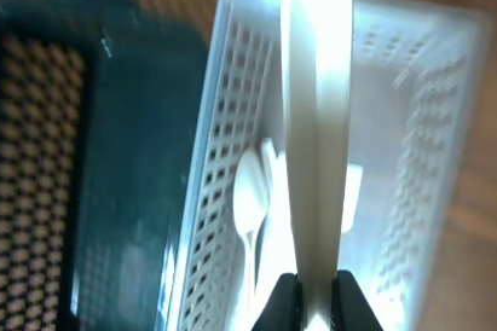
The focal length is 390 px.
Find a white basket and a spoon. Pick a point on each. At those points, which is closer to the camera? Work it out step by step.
White basket: pixel (417, 40), depth ~ 19.9 cm
Spoon: pixel (252, 193), depth ~ 27.9 cm
Comparison: 19.9 < 27.9
Closer: white basket
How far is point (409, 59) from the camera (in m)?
0.251
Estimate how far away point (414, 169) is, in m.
0.276
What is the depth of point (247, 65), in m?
0.236
